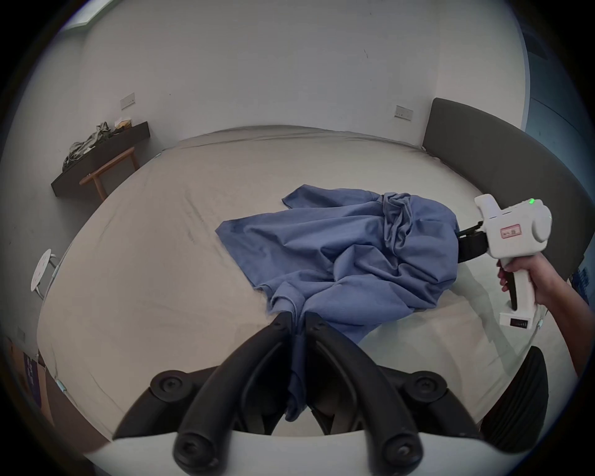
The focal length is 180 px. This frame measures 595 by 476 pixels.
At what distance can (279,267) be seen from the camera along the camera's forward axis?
25.6 centimetres

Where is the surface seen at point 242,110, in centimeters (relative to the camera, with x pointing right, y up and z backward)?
(-37.9, 87.7, -95.8)

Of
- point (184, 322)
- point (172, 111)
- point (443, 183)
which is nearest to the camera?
point (184, 322)

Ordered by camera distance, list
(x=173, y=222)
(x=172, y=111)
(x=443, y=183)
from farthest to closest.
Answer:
(x=172, y=111)
(x=443, y=183)
(x=173, y=222)

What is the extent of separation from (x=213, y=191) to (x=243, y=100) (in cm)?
94.4

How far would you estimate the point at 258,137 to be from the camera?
84.4 cm

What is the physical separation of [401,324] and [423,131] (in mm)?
1658

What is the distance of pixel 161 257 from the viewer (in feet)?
0.869

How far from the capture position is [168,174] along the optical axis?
0.528 meters

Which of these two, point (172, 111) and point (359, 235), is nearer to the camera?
point (359, 235)

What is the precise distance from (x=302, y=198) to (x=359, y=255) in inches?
7.89

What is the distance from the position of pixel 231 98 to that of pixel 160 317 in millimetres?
1291

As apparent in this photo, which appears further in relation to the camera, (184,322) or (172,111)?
(172,111)

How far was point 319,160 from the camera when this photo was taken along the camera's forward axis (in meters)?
0.602

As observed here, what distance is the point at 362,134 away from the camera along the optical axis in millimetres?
1103

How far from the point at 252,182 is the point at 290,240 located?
0.270 m

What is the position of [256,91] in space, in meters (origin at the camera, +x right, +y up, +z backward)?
(-0.272, 0.971, -0.877)

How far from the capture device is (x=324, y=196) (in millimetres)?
366

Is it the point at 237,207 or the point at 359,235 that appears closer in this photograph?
the point at 359,235

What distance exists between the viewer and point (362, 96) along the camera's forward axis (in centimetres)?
92.9

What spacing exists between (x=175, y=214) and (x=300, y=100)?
110.4 cm

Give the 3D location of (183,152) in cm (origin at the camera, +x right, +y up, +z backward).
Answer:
(-61.6, 46.6, -74.3)

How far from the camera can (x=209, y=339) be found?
0.181m
